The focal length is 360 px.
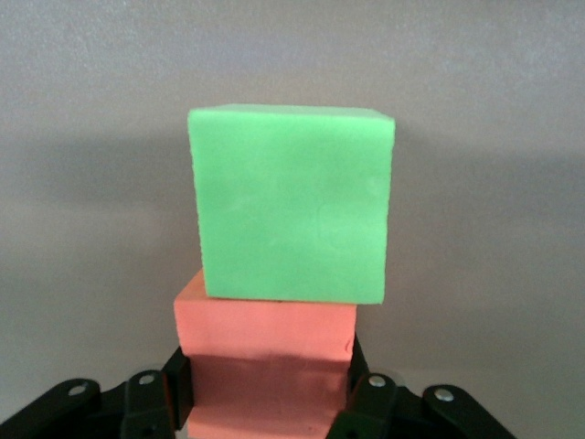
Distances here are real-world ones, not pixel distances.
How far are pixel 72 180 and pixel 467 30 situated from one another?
0.606 feet

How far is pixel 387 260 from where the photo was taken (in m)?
0.17

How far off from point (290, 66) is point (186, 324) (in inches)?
4.24

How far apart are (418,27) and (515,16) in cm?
3.6

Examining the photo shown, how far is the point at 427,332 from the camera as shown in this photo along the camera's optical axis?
0.18 meters

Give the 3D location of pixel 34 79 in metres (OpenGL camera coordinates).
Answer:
(-0.114, 0.063, -0.153)

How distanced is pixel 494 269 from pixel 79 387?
17.5 centimetres

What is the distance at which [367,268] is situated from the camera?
0.11 m

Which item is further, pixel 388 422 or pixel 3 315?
pixel 3 315

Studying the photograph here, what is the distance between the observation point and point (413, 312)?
0.18 m

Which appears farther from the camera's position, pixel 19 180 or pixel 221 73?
pixel 19 180

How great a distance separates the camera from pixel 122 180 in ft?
0.55

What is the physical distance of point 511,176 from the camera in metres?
0.15

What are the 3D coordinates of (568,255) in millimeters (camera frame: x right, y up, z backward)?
(128, -15, -165)

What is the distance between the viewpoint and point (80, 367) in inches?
8.14

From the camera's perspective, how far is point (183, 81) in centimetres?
15.0

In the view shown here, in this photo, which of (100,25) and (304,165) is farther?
(100,25)
